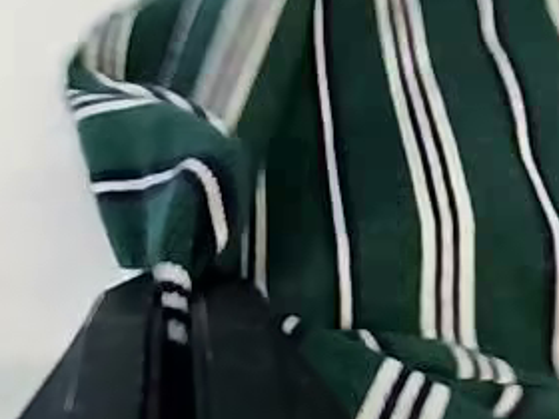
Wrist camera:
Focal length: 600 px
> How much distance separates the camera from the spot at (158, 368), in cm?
It's roughly 6.9 cm from the lens.
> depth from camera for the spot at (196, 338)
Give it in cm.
The depth is 7.3 cm.
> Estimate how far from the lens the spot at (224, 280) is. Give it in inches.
Close to 3.3 in.
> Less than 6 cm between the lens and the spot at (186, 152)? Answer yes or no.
No
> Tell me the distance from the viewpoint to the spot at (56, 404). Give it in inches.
Roughly 2.4 in from the viewpoint.
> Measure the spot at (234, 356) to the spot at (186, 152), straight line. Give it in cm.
They're about 3.9 cm apart.
